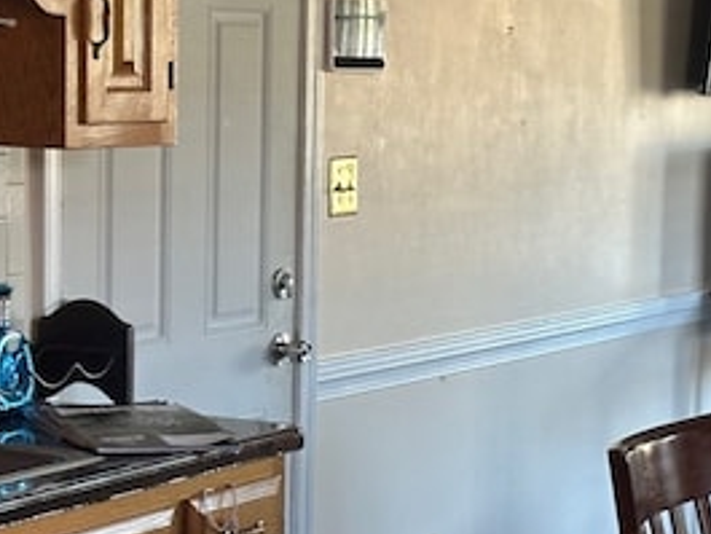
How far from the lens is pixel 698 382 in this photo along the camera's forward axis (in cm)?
665

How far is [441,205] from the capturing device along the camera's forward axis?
17.4 feet

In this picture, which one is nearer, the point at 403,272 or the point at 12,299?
the point at 12,299

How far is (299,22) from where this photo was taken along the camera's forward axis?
15.6 feet

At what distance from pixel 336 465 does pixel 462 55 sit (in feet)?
3.40

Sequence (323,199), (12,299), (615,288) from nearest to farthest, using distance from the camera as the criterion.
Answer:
1. (12,299)
2. (323,199)
3. (615,288)

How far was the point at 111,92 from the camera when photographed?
3845 millimetres

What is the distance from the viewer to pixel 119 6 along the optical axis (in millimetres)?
3828

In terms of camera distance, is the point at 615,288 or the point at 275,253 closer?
the point at 275,253

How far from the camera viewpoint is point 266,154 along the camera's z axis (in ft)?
15.4

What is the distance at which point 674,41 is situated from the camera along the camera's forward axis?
6.37m

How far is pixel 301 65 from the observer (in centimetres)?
476

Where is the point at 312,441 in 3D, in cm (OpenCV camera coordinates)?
(-9, 37, 488)

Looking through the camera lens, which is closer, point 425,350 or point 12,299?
point 12,299

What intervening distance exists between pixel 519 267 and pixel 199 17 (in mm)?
1463

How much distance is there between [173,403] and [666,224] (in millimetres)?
2422

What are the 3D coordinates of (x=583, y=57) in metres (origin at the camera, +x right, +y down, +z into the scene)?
(0.58, -0.53, 5.87)

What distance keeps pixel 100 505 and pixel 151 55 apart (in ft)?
2.91

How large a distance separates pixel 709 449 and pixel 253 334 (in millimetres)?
1571

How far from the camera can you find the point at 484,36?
543 cm

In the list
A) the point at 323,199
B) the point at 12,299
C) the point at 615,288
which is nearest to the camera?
the point at 12,299

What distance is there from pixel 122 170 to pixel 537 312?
5.66 feet

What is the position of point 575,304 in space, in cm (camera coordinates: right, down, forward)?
(57, 10, 595)
